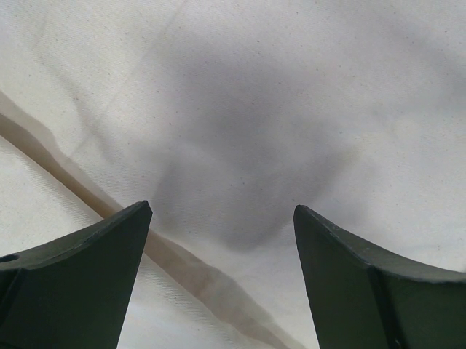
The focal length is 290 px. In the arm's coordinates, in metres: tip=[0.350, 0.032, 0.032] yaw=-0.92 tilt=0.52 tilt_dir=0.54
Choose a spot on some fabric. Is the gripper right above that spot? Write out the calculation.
Fabric: at (226, 113)
Going straight down, the gripper lands at: (220, 193)
Error right in the image ≈ 0.003 m
Error up in the image ≈ 0.047 m
Image right, in the arm's axes = (cos(yaw), sin(yaw)) = (cos(-0.92), sin(-0.92)) = (0.606, -0.796)
Image up, in the arm's axes = (-sin(yaw), cos(yaw)) = (0.796, 0.606)
Move = error right · image right + error up · image up = 0.003 · (0.606, -0.796) + 0.047 · (0.796, 0.606) = (0.039, 0.026) m
Target = tip + move = (0.350, 0.032) + (0.039, 0.026) = (0.389, 0.058) m
Distance to move = √(0.039² + 0.026²) = 0.047 m
Lined up (within 0.02 m)? 0.047 ≥ 0.02, so no
